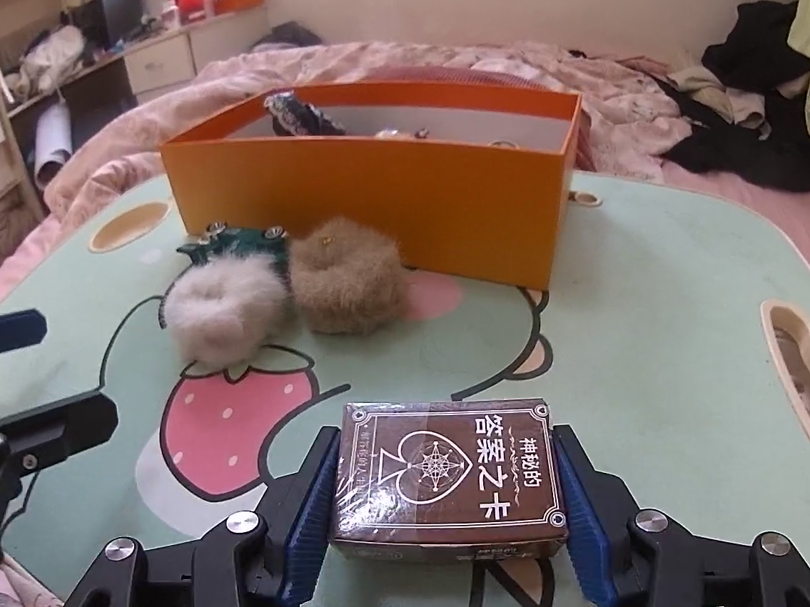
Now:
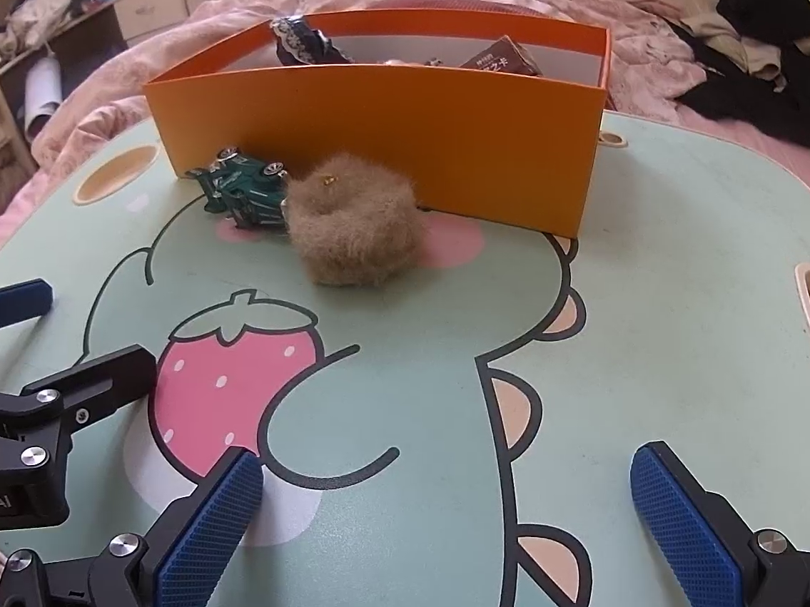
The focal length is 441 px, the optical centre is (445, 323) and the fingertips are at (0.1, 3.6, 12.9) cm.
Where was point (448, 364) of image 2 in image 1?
[427, 400]
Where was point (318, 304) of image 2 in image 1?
[314, 348]
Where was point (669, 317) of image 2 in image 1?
[632, 356]
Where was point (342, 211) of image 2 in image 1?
[337, 267]
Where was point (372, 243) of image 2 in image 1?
[362, 296]
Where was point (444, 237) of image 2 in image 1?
[426, 292]
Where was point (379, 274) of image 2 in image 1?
[367, 324]
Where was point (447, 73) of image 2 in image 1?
[430, 146]
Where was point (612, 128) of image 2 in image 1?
[588, 188]
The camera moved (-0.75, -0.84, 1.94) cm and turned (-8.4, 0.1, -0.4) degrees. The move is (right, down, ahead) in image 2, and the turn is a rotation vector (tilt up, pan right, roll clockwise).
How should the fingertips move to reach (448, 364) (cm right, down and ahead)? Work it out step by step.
Match in image 1: (427, 400)
Lens distortion: small
Corrected for the turn = (427, 400) rotated by (8.4, -0.1, 0.4) degrees = (426, 334)
Disparity in y = 334 - 364 = -30 px
Pixels from centre = 334 - 323 = 11 px
Depth = (focal length × move down - pixels from centre × move ahead) / disparity = (441 × (-0.84) - 11 × 1.94) / (-30) = (-370.44 - 21.34) / (-30) = -391.78 / (-30) = 13.1 cm
Right of the camera = (x - centre x) × depth / focal length = (448 - 445) × 13.1 / 441 = 0.1 cm
Down from the camera = (y - centre y) × depth / focal length = (364 - 323) × 13.1 / 441 = 1.2 cm
From the fingertips = (right, down, depth) - fingertips = (0.1, 1.2, 13.1) - (0.1, 3.6, 12.9) = (0.0, -2.4, 0.2) cm
Is that point where the fingertips would close? no
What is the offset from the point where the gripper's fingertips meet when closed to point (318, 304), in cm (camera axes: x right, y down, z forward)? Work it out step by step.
Match in image 1: (314, 348)
Lens distortion: too large to triangulate
Depth by eye ≈ 15.6 cm
Right of the camera = (x - centre x) × depth / focal length = (318 - 445) × 15.6 / 441 = -4.5 cm
Down from the camera = (y - centre y) × depth / focal length = (304 - 323) × 15.6 / 441 = -0.7 cm
From the fingertips = (right, down, depth) - fingertips = (-4.5, -0.7, 15.6) - (0.1, 3.6, 12.9) = (-4.6, -4.3, 2.7) cm
Is that point where the fingertips would close? no
